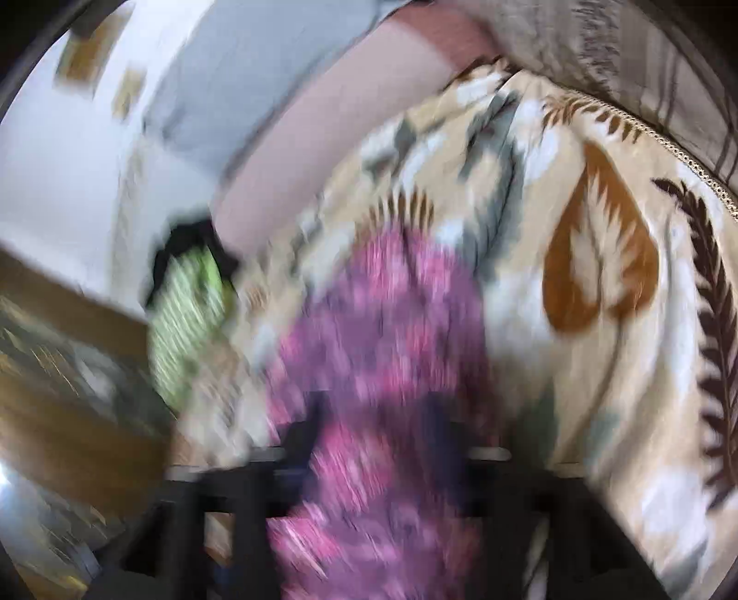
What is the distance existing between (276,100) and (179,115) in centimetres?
26.8

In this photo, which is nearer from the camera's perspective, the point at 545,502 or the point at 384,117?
the point at 545,502

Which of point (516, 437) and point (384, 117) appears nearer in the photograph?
point (516, 437)

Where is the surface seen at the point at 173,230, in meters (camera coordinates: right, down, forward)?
(-0.513, -0.250, 0.588)

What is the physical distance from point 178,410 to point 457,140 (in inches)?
38.66

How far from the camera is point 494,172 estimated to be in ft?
0.705

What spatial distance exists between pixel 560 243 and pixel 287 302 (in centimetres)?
40.0

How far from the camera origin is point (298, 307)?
41.9 cm

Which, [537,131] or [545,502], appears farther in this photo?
[537,131]

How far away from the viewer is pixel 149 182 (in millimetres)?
605

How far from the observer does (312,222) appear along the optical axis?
48.8 cm

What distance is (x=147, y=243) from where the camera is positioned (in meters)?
0.778

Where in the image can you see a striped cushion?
(622, 56)

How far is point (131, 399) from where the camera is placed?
890 millimetres

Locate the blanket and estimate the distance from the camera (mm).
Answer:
(600, 370), 117 mm

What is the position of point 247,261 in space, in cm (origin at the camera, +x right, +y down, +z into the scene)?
(-27.6, -14.6, 59.7)

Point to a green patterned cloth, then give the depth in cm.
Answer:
[189, 313], 57.4 cm

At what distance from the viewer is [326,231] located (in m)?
0.447

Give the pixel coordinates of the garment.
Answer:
(383,370)

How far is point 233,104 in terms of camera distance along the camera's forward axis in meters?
0.412

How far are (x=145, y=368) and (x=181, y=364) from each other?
0.615 m
